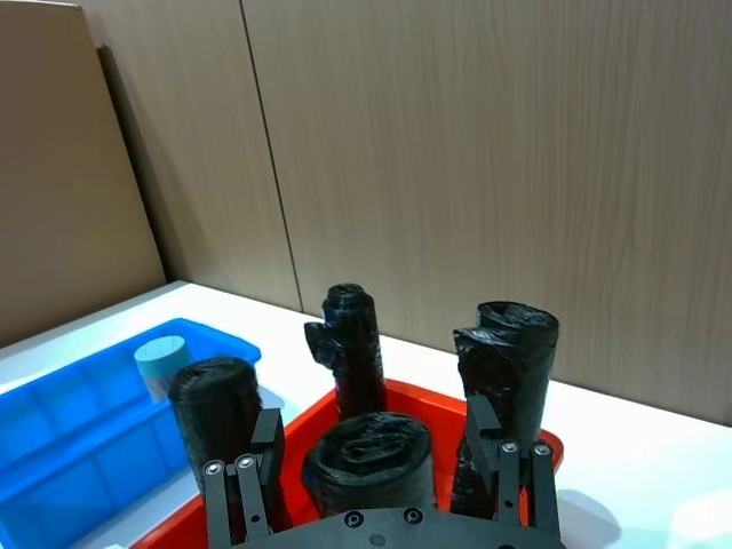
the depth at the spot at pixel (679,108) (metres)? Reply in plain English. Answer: Seen from the camera, the spot at pixel (679,108) lies at a depth of 0.318 m.
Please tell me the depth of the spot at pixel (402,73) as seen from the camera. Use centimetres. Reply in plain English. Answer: The z-distance from the camera to the spot at pixel (402,73) is 45.5 cm.
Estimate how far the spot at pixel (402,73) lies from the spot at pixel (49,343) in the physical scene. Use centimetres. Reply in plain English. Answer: The spot at pixel (49,343) and the spot at pixel (402,73) sit about 69.4 cm from each other.
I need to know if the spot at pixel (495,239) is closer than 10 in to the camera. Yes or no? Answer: No.
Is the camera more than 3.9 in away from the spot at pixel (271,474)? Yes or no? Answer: Yes.
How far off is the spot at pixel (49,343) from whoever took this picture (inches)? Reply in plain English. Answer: From the viewpoint of this photo, the spot at pixel (49,343) is 28.7 in away.
